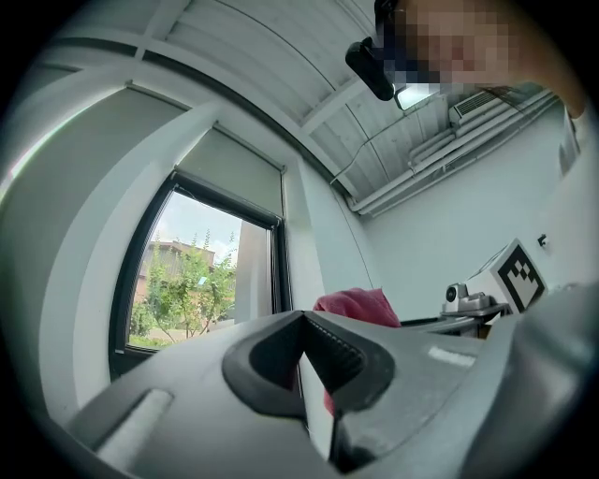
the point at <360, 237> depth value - 1.65 m
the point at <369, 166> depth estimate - 1.76 m
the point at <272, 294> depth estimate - 0.76 m
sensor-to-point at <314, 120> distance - 1.05 m
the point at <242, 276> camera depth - 1.30 m
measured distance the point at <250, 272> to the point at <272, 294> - 0.54 m
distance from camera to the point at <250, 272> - 1.20 m
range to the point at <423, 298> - 1.26 m
